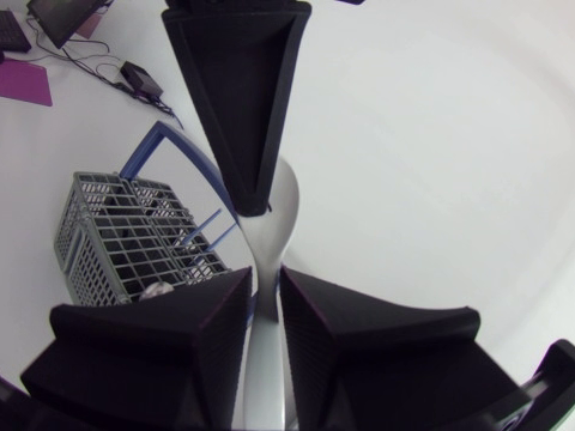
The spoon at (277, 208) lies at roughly 11.0 centimetres from the camera.
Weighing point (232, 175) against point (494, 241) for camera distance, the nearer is point (232, 175).
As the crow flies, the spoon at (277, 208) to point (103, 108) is 76.0 centimetres.
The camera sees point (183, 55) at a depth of 7.2 centimetres.
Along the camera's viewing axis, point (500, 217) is 60.5 centimetres out.
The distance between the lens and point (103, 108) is 59.3 centimetres.
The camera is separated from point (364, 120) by 73.9 centimetres.
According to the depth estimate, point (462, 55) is 60.9 centimetres from the camera.
